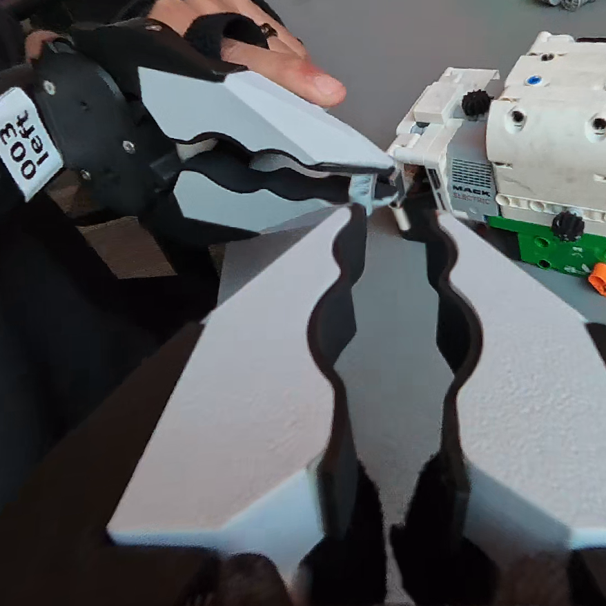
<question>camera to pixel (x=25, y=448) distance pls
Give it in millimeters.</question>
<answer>About 290 mm.</answer>
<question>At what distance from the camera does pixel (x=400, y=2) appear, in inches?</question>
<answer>19.5 in from the camera.</answer>
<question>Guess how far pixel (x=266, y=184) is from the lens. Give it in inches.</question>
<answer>That's 8.6 in.</answer>
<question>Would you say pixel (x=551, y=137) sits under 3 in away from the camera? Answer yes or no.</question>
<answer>no</answer>
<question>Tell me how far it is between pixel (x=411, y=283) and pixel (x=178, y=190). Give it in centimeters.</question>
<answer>Around 12.2 cm.</answer>
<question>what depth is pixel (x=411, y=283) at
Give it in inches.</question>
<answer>Depth: 11.3 in.</answer>
